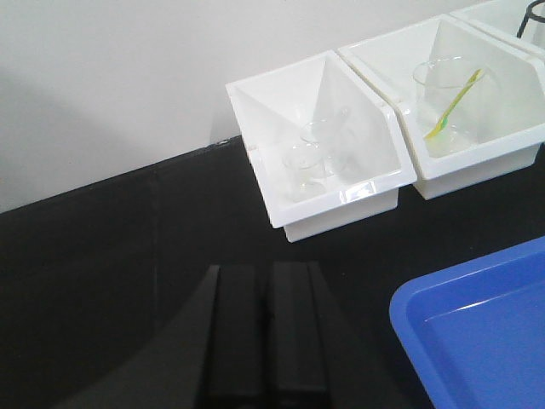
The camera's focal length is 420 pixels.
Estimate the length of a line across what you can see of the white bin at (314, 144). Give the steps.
Real size: about 15.4 cm
Edge pixels: (252, 165), (395, 118)
Size in pixels = sqrt((395 - 252)^2 + (165 - 118)^2) = 151 px
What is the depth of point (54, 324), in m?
0.481
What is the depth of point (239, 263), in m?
0.481
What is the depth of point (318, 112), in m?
0.608
